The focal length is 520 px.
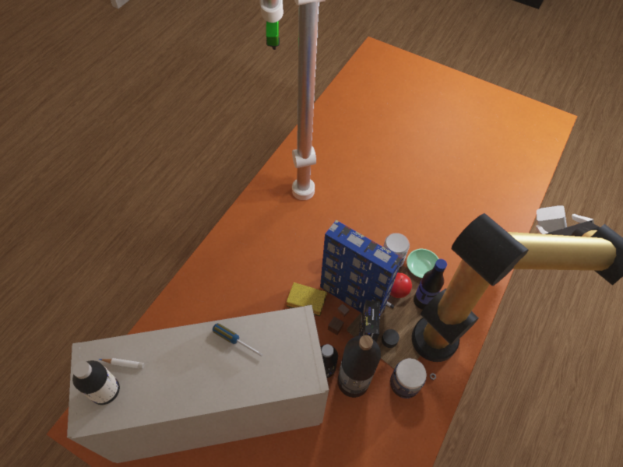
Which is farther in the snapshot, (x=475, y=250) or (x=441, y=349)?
(x=441, y=349)

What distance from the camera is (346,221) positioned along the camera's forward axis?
5.649ft

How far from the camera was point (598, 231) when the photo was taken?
1217 mm

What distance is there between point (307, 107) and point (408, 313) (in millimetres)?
664

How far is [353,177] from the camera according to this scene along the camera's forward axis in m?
1.82

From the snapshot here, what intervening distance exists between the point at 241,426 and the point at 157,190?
161.2cm

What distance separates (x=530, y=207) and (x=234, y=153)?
1514 millimetres

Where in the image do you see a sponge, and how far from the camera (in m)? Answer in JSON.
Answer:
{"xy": [306, 298], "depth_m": 1.533}

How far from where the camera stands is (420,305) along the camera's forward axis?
1544 mm

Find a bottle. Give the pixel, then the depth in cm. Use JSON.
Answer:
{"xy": [358, 366], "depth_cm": 121.5}

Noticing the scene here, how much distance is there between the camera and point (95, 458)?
4.335 feet

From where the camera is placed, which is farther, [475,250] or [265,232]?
[265,232]

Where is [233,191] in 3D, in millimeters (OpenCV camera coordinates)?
(-387, -210, 2585)

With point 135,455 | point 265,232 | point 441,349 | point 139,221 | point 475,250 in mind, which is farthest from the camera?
point 139,221

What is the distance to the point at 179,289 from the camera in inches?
62.05

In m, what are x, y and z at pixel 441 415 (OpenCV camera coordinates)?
(0.349, 0.487, 1.400)

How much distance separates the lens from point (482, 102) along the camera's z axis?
2.03 m

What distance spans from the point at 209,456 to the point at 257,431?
5.75 inches

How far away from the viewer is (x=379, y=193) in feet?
5.86
